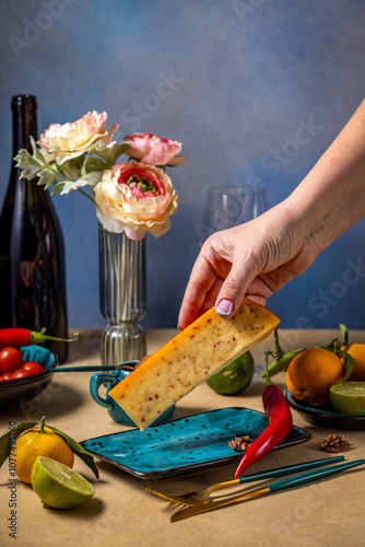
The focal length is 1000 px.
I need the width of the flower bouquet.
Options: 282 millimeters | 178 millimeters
178 millimeters
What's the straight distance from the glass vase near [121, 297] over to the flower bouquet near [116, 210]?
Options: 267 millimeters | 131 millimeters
131 millimeters
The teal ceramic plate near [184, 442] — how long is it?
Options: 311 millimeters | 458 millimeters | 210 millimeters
210 millimeters
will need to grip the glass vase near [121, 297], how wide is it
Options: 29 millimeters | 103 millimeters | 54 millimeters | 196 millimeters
54 millimeters
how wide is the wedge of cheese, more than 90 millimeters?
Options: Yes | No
No
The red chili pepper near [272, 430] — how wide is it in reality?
20 millimeters.
